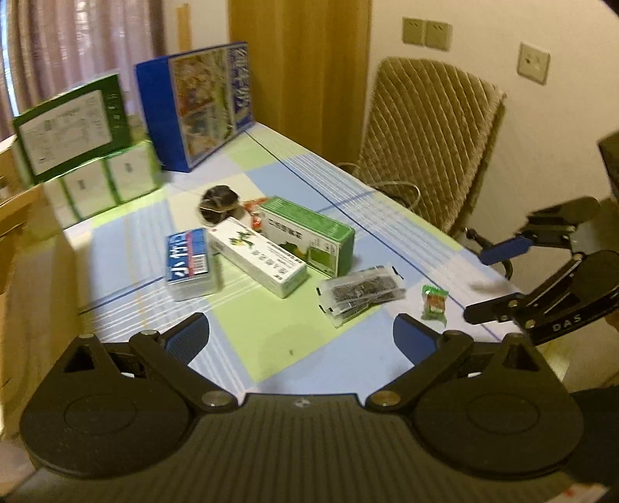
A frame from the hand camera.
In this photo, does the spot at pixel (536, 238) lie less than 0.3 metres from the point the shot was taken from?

Yes.

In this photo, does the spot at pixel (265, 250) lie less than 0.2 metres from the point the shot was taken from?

No.

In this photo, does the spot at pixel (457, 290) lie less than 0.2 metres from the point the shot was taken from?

No.

